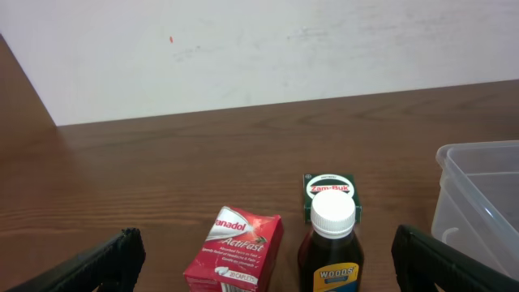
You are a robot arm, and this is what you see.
Q1. How much do the fingers need to go left or right to get in line with the green Zam-Buk box located at (318, 182)?
A1. right by 7.1 cm

Q2. With 49 cm more along my pointing direction, would I still be short of the green Zam-Buk box located at (318, 182)? (yes/no)
A2. no

